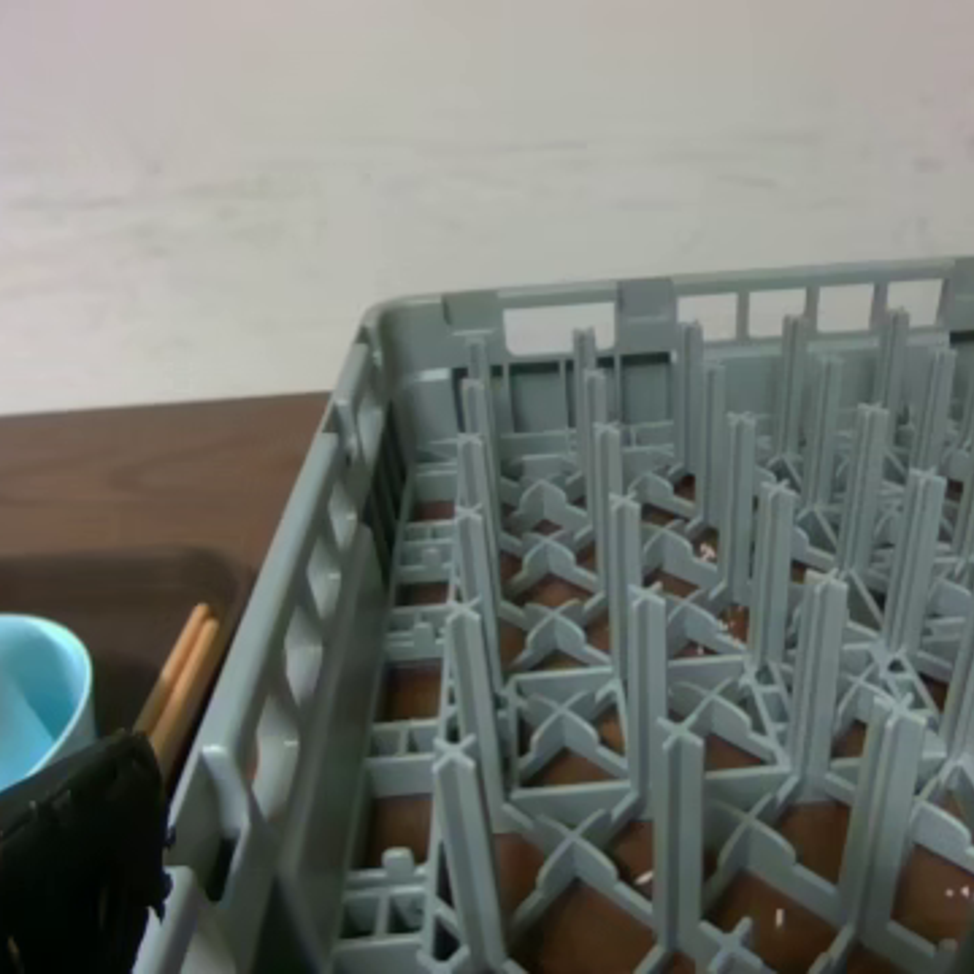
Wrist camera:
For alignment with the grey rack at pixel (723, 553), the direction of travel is right.
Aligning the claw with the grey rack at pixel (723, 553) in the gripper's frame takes 2.4 in right and 4.6 in down.
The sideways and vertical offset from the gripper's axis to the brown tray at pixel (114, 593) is 8.8 in left and 5.9 in down.
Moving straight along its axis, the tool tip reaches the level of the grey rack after 10.5 in.
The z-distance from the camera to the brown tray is 16.3 in.
